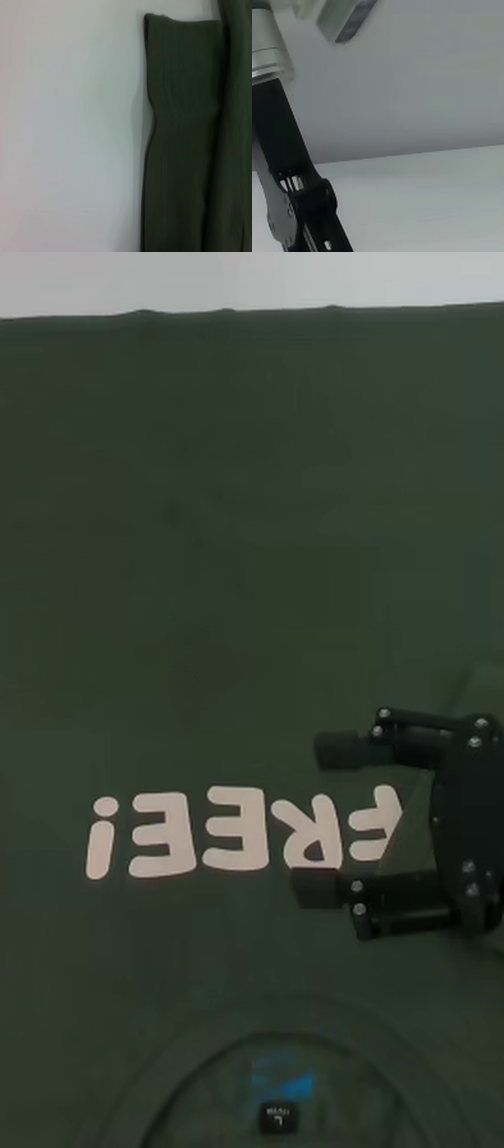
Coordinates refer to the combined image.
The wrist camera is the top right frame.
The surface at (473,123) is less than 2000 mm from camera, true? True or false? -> true
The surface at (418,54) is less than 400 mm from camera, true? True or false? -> false
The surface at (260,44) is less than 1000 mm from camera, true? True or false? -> true
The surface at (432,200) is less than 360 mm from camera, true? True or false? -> false
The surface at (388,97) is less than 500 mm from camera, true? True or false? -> false
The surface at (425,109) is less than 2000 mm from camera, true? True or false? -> true
